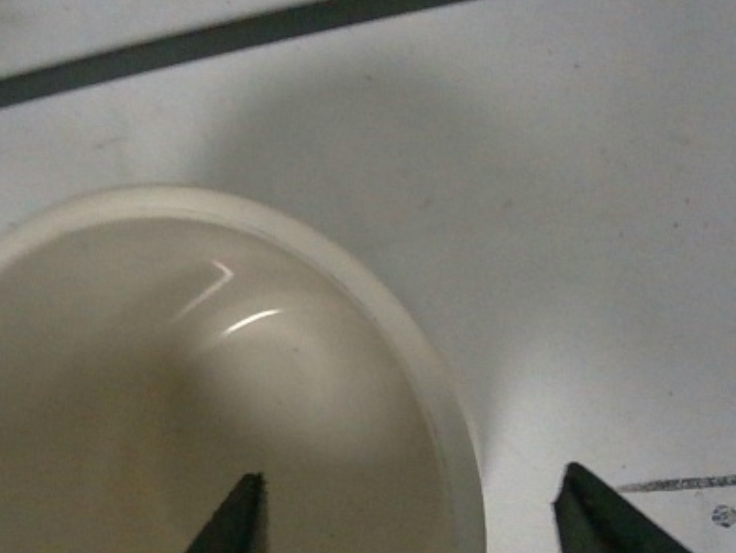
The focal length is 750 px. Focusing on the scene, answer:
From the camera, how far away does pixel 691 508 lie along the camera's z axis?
6.52 inches

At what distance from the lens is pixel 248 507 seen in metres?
0.096

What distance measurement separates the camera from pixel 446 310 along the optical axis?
181 mm

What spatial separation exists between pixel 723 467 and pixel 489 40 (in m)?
0.113

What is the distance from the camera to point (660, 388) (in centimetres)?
17.0

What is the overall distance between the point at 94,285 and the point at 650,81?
5.26 inches

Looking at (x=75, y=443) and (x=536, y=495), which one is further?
(x=536, y=495)

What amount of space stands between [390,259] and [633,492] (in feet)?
0.253

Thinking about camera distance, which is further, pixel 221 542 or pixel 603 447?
pixel 603 447

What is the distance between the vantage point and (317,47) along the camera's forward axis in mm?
198

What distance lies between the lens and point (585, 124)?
18.2 centimetres

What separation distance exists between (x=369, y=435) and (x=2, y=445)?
0.273 ft

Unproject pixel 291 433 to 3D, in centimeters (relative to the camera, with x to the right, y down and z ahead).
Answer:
(-1.9, 3.9, 18.2)

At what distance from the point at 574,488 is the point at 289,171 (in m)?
0.124

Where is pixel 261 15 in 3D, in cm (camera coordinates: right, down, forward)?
(-2.8, -6.7, 19.4)

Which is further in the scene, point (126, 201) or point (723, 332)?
point (723, 332)

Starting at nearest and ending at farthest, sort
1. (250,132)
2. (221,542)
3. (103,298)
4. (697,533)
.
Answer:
(221,542)
(103,298)
(697,533)
(250,132)

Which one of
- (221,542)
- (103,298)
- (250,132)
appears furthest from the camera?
(250,132)

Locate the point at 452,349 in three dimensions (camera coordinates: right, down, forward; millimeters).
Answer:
(20, 18, 180)

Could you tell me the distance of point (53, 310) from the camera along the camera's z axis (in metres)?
0.126

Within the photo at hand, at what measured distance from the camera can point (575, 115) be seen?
18.3cm

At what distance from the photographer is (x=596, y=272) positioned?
0.579ft
